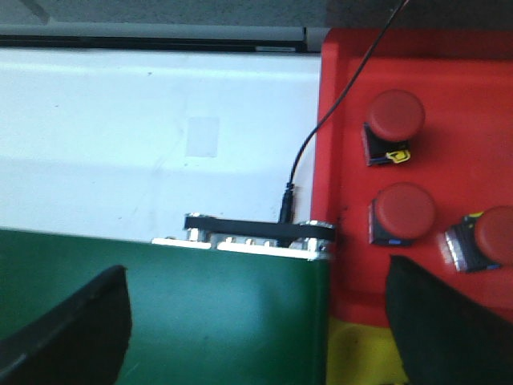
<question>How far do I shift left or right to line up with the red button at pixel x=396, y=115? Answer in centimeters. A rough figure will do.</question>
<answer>It's 9 centimeters to the right.</answer>
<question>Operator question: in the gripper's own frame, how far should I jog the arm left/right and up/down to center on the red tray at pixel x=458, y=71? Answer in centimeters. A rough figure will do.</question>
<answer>It's 17 centimeters to the right and 4 centimeters up in the gripper's frame.</answer>
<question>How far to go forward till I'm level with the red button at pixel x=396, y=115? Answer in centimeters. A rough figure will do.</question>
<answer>17 centimeters ahead.</answer>
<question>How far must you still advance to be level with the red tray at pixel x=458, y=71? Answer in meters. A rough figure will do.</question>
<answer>Around 0.26 meters forward.</answer>
